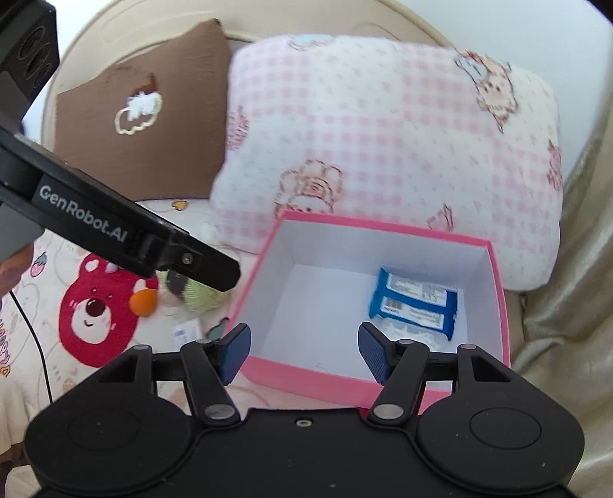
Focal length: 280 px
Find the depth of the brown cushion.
0.454 m.
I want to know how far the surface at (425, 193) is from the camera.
0.378 m.
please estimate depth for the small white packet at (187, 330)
0.368 m.
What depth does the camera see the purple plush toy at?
Purple plush toy not found.
